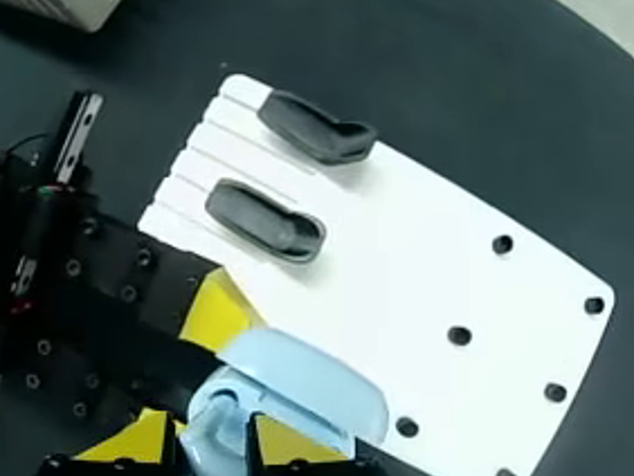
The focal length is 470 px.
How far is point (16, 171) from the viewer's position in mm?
132

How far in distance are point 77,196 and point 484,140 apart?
253mm

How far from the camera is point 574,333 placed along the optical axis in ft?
0.897

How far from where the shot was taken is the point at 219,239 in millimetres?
276

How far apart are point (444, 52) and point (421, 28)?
0.024 metres

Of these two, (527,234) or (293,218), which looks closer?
(293,218)

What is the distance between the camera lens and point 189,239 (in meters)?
0.276

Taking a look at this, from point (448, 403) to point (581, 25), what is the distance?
306mm

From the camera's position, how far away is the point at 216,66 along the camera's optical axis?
0.301 m

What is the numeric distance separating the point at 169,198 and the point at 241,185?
0.179ft

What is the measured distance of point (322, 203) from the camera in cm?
28.1

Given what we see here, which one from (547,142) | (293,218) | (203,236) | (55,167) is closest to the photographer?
(55,167)

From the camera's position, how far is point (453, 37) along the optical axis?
310mm

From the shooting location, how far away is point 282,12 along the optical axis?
30.9 centimetres

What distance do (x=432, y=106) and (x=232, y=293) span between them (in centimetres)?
21.8

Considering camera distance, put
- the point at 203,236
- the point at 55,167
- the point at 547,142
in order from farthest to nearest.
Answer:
1. the point at 547,142
2. the point at 203,236
3. the point at 55,167

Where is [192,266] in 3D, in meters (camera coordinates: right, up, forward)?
(-0.035, -0.008, 0.130)

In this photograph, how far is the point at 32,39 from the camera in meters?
0.303

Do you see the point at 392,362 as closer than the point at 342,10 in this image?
Yes

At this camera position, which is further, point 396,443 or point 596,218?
point 596,218

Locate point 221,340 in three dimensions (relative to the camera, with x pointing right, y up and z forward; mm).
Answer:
(-26, -29, 129)

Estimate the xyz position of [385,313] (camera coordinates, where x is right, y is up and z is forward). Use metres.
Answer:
(0.041, -0.043, 0.272)
